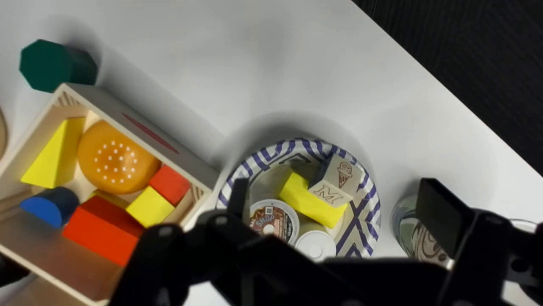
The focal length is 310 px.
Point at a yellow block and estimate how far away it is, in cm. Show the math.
Pixel: (51, 170)
Edge pixels: (41, 186), (83, 129)
Apparent size = sqrt((83 - 41)^2 + (186 - 129)^2) = 71 px
True size ≈ 5.5 cm
Depth = focal length * true size / apparent size = 310 * 5.5 / 71 = 24.0 cm
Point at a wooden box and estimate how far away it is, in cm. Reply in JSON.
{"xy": [62, 262], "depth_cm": 24.6}
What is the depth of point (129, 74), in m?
0.27
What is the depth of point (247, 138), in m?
0.29
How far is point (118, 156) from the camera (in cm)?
25.7
